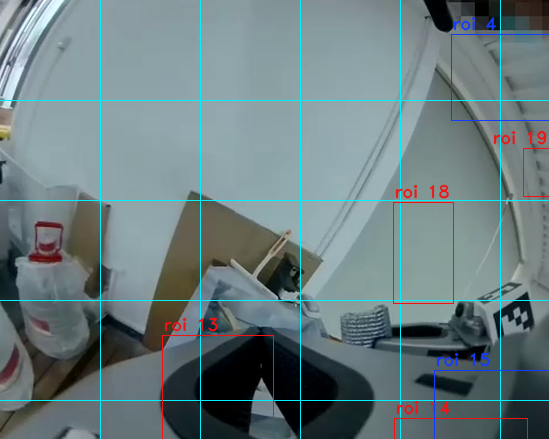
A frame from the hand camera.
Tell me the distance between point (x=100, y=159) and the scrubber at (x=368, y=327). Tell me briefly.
I get 1.081 m.

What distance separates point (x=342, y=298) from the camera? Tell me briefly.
The depth is 0.827 m.

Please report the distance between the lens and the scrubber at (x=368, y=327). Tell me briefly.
Approximately 0.176 m.

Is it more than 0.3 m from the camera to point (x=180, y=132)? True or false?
True.

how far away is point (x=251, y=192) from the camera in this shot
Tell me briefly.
0.682 m, roughly.

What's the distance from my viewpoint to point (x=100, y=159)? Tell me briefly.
Depth: 0.574 m.

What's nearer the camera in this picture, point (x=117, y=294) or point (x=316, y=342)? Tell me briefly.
That would be point (x=316, y=342).

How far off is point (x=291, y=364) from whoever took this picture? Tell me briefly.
0.065 m or so.

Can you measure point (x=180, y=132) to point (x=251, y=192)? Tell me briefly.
Somewhere around 0.380 m.

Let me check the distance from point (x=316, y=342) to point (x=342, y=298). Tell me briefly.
Roughly 0.887 m in a straight line.

